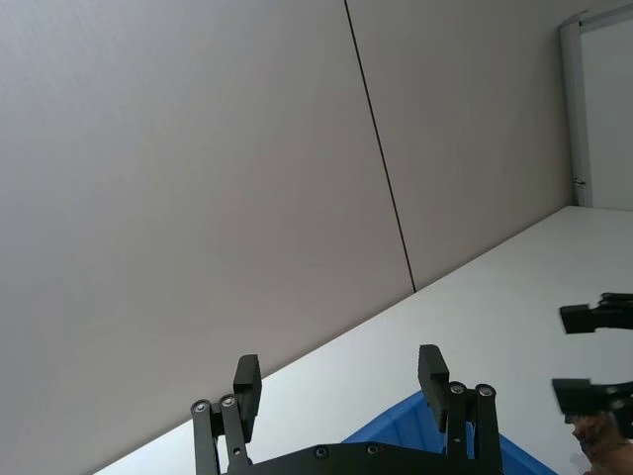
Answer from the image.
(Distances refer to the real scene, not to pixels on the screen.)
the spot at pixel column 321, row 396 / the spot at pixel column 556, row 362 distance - 10.8 inches
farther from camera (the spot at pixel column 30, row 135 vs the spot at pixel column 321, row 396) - The spot at pixel column 321, row 396
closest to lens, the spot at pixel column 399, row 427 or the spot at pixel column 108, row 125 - The spot at pixel column 399, row 427
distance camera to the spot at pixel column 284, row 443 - 16.9 inches
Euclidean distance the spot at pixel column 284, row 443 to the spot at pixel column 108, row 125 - 15.9 inches
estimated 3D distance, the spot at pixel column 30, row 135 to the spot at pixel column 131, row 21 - 6.4 inches
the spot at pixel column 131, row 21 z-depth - 16.8 inches
